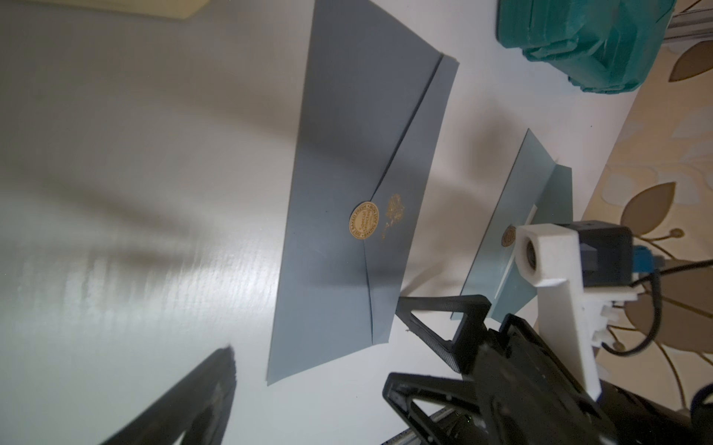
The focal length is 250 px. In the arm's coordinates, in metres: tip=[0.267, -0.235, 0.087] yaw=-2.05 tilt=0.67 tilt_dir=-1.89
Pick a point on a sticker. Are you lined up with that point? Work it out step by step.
Sticker: pixel (364, 220)
Going straight down, the gripper lands at: (281, 275)
Gap right in the image ≈ 0.061 m
Gap up in the image ≈ 0.020 m
Image right, in the arm's axes = (cos(yaw), sin(yaw)) = (cos(-2.05), sin(-2.05)) = (-0.461, -0.887)
Image up, in the arm's axes = (-sin(yaw), cos(yaw)) = (0.887, -0.461)
Move = gap right × image right + gap up × image up = 0.061 × (-0.461, -0.887) + 0.020 × (0.887, -0.461) = (-0.010, -0.063) m
New position = tip + move = (0.267, -0.235) + (-0.010, -0.063) = (0.257, -0.298) m
Length of the move = √((-0.010)² + (-0.063)²) = 0.064 m
Lined up (within 0.02 m)? 0.064 ≥ 0.02, so no
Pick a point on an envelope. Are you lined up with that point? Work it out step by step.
Envelope: pixel (359, 192)
Going straight down, the gripper lands at: (281, 275)
Gap right in the image ≈ 0.056 m
Gap up in the image ≈ 0.039 m
Image right, in the arm's axes = (cos(yaw), sin(yaw)) = (cos(-2.05), sin(-2.05)) = (-0.461, -0.887)
Image up, in the arm's axes = (-sin(yaw), cos(yaw)) = (0.887, -0.461)
Move = gap right × image right + gap up × image up = 0.056 × (-0.461, -0.887) + 0.039 × (0.887, -0.461) = (0.009, -0.068) m
New position = tip + move = (0.267, -0.235) + (0.009, -0.068) = (0.276, -0.303) m
Length of the move = √(0.009² + (-0.068)²) = 0.069 m
Lined up (within 0.02 m)? 0.069 ≥ 0.02, so no
